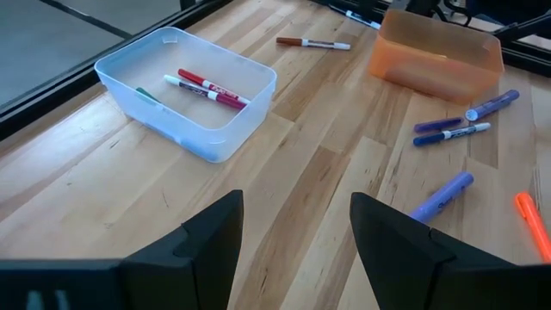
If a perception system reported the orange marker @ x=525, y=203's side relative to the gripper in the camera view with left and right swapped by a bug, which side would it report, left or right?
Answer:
left
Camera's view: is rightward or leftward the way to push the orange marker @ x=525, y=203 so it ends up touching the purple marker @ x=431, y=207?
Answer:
leftward
